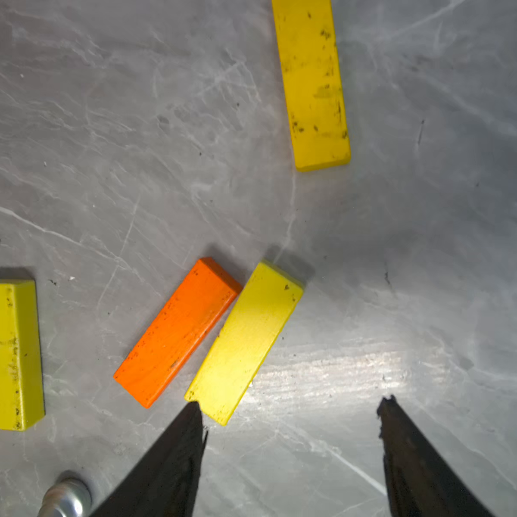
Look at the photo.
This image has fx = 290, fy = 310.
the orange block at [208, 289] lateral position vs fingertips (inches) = 2.0 left
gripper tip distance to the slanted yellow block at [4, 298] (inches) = 7.9
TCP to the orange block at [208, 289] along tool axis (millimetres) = 77
